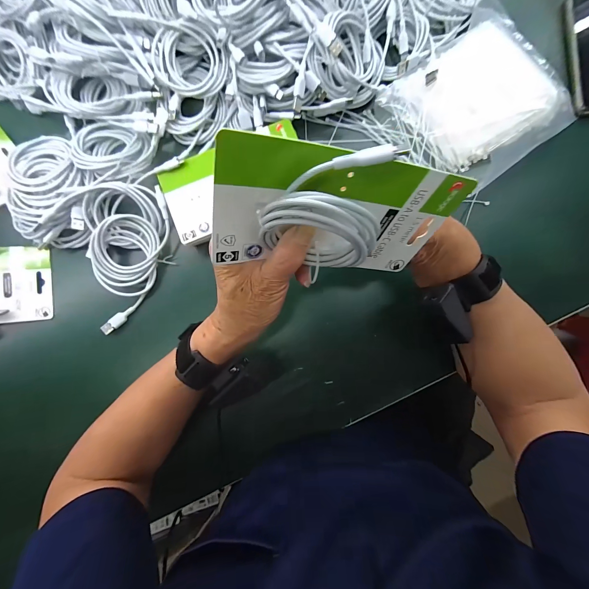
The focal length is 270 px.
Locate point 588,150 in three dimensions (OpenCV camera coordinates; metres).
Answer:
(0.415, -0.203, 0.380)

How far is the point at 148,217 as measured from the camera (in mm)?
348

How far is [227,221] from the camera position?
0.185 metres

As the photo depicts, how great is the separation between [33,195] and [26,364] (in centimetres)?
27.5

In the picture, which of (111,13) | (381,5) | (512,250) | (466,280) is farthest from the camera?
(512,250)

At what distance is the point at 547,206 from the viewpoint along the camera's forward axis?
1.434ft

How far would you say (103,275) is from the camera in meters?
0.348

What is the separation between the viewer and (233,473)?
1.075 feet

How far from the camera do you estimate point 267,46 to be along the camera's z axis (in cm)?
31.2

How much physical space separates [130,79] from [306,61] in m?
0.224

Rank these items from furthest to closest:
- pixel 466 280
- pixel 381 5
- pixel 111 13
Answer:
1. pixel 381 5
2. pixel 111 13
3. pixel 466 280

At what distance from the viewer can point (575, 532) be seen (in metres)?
0.197

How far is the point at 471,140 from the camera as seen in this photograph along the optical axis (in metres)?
0.323

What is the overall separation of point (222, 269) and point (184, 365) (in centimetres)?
10.6

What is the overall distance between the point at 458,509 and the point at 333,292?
0.847ft

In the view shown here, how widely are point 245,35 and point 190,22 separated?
66 millimetres

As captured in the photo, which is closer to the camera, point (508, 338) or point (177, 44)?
point (508, 338)

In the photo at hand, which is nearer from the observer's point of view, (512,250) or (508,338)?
(508,338)

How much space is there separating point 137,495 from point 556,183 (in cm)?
70.7

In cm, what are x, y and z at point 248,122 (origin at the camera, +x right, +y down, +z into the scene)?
(-5.7, -21.3, 33.5)

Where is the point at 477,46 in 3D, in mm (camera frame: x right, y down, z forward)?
(219, -296, 322)

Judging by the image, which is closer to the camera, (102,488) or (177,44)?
(102,488)

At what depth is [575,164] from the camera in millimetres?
398
